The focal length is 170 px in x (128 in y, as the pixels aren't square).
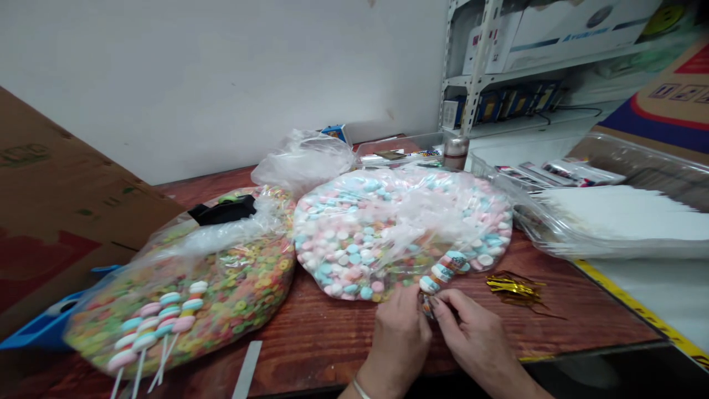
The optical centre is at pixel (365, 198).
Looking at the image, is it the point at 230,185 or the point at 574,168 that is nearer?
the point at 574,168

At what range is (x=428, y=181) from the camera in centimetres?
47.0

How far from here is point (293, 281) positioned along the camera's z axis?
0.409 metres

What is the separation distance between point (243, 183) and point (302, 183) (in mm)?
643

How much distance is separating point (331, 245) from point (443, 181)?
341mm

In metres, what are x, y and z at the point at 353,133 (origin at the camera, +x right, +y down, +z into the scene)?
(-0.070, -0.524, 1.052)

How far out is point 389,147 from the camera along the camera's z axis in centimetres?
89.1

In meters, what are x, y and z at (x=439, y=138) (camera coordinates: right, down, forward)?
(0.329, -0.355, 0.770)

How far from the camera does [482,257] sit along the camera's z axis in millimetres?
348

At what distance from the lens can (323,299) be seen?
14.33 inches

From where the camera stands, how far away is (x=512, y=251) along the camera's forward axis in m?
0.373

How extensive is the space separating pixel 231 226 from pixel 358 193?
1.063ft

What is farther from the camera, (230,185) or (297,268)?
(230,185)

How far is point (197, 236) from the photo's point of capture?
0.403 metres

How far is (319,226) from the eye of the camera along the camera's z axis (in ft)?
1.395

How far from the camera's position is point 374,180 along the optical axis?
465mm

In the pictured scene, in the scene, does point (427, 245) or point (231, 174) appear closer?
point (427, 245)

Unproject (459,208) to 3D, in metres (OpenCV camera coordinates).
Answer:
(0.221, 0.032, 0.406)

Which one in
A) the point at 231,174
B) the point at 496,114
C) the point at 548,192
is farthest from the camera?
the point at 231,174

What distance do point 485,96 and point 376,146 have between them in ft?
2.061

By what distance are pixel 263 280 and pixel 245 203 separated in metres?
0.245

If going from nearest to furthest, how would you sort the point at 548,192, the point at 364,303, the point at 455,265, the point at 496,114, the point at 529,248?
the point at 455,265
the point at 364,303
the point at 529,248
the point at 548,192
the point at 496,114

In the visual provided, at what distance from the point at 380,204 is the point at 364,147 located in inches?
24.14
